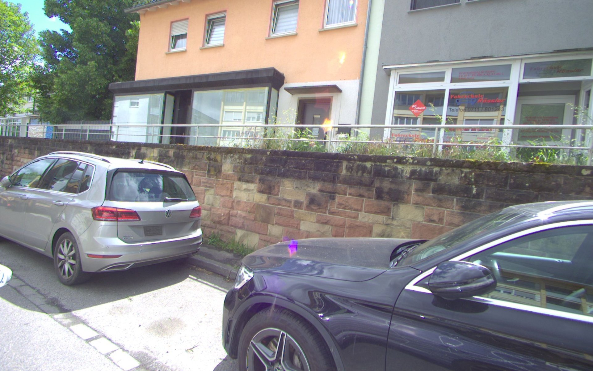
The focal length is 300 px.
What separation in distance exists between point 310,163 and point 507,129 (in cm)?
263

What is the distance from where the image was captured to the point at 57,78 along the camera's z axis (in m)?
16.1

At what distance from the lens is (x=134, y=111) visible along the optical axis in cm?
1334

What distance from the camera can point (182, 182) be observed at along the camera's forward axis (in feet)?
14.9

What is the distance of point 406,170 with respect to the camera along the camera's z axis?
13.6 feet

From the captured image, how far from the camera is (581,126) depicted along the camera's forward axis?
131 inches

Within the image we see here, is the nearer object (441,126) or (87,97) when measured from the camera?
(441,126)

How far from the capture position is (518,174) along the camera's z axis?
11.4 feet

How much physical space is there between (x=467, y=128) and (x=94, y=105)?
16.7 m

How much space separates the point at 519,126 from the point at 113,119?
48.5ft

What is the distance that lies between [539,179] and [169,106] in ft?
40.3

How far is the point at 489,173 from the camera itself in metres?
3.63

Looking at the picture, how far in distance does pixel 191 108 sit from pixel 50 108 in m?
10.5

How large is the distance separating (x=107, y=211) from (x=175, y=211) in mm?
826

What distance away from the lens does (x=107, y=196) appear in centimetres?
360

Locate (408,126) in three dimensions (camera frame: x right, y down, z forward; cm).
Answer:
(155, -90, 426)

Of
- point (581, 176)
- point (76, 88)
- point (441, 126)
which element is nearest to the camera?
point (581, 176)

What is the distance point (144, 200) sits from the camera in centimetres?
380

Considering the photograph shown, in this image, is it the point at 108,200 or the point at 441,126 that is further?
the point at 441,126

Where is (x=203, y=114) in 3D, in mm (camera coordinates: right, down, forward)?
(-3533, -2851, 11444)

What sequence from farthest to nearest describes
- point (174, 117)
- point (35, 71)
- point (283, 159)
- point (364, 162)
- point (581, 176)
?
point (35, 71) → point (174, 117) → point (283, 159) → point (364, 162) → point (581, 176)

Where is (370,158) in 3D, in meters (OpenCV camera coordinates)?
(1.04, -0.48, 4.35)
